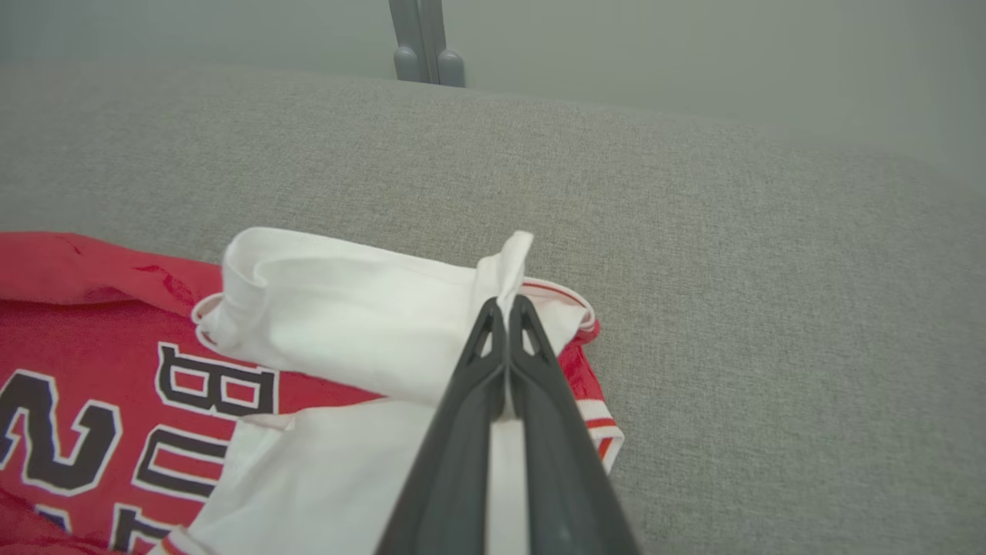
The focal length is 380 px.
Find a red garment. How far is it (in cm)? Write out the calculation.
Position in the image: (125, 401)
Opposite edges: (189, 260), (189, 523)
Apparent size = 523 − 260 = 263 px
True size ≈ 10.8 cm
Distance from the camera = focal length × true size / apparent size = 380 × 10.8 / 263 = 15.6 cm
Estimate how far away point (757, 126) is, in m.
0.301
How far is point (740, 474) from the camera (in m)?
0.162
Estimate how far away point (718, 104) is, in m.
0.547
